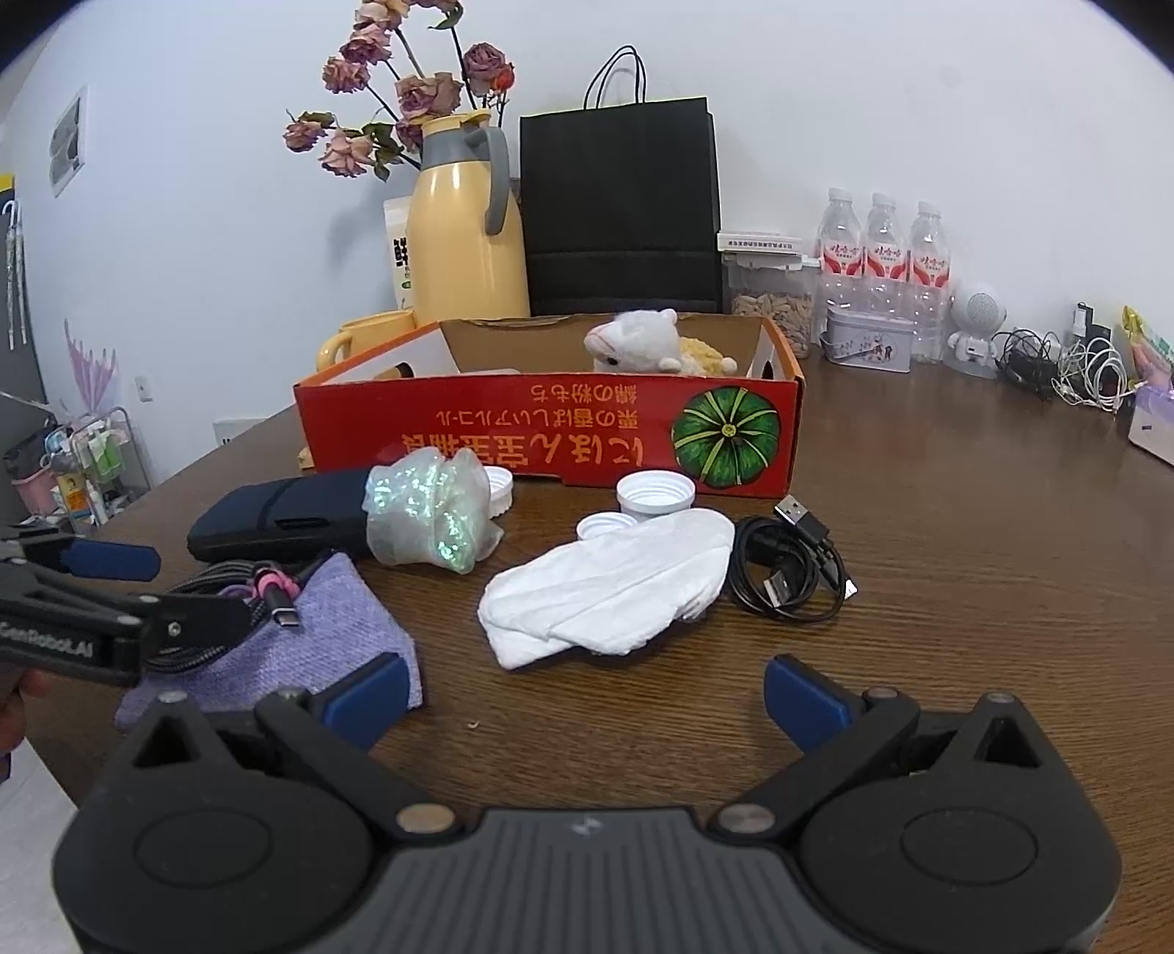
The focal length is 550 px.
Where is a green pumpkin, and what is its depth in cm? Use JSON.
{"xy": [727, 432], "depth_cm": 28.4}
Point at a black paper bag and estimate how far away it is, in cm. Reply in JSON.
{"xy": [621, 210], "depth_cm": 59.3}
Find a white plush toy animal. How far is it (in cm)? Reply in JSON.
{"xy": [637, 343], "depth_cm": 33.3}
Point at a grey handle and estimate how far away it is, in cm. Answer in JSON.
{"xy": [499, 153], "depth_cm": 46.4}
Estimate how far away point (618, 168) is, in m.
0.57
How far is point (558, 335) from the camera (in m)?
0.50
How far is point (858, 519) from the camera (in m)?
0.28
